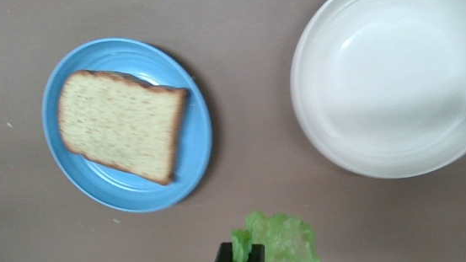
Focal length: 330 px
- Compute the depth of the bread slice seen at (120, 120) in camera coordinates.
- 36.1 cm
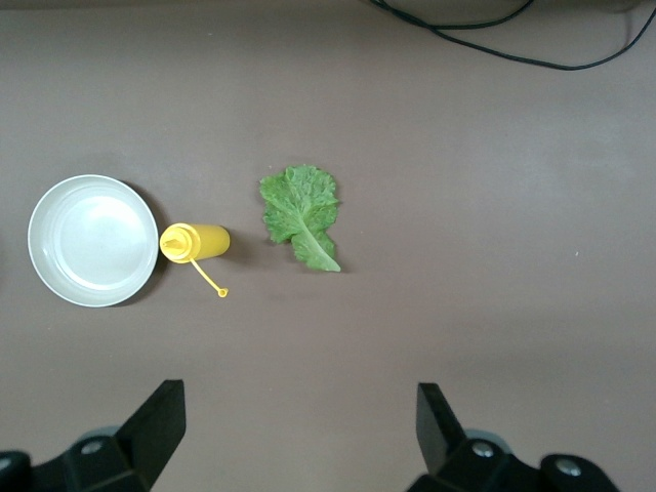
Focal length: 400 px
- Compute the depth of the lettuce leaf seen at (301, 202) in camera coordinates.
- 58.1 cm
